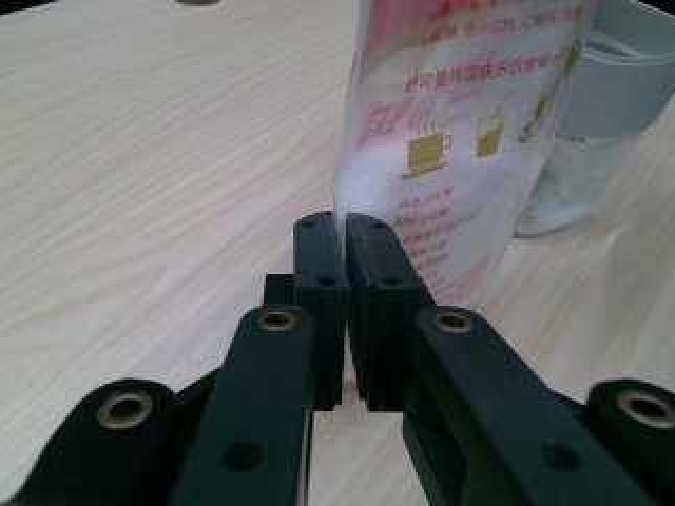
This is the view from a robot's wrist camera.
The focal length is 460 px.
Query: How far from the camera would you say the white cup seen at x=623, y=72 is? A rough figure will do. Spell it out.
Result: Nineteen centimetres.
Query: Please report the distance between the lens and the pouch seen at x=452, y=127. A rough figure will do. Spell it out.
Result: Eleven centimetres.
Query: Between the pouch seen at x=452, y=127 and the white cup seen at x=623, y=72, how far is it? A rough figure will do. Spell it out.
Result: Thirteen centimetres.
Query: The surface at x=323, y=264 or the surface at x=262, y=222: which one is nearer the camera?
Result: The surface at x=323, y=264.
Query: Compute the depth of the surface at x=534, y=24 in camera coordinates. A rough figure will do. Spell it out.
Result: Ten centimetres.
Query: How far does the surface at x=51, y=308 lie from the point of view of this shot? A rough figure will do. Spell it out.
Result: Twenty centimetres.
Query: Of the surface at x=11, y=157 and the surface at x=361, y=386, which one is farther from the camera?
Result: The surface at x=11, y=157.
